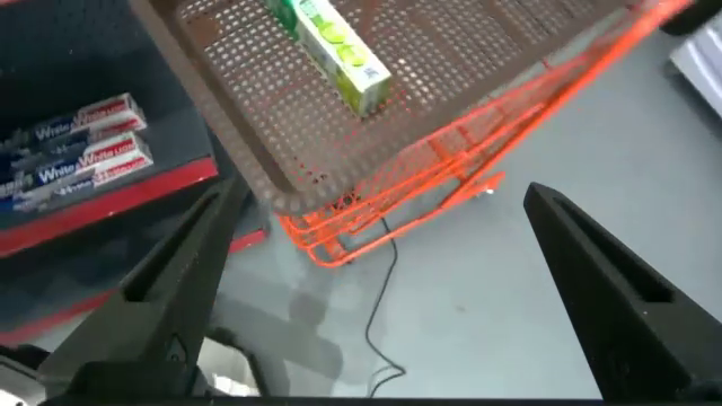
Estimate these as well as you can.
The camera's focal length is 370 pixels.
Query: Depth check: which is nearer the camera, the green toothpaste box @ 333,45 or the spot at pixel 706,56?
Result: the green toothpaste box @ 333,45
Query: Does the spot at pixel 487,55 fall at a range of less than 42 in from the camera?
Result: yes
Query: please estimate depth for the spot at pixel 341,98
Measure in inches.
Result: 16.0 in
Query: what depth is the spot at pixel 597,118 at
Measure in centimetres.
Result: 135.3 cm
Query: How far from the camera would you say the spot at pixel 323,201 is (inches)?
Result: 11.8 in
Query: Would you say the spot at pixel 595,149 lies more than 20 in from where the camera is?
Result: yes
